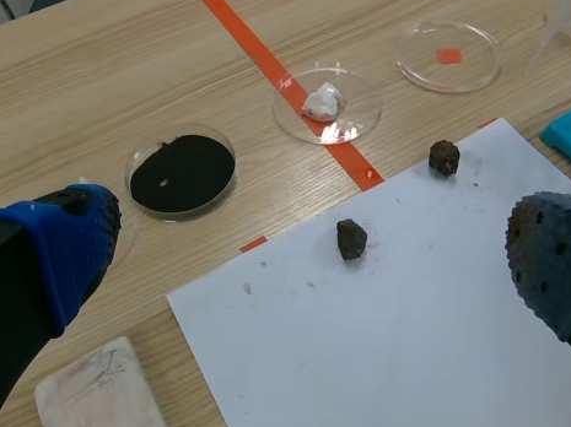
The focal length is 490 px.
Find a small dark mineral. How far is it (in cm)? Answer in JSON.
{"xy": [350, 236], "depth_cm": 32.7}
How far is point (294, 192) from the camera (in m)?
0.372
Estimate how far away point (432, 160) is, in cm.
36.6
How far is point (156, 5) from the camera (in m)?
0.518
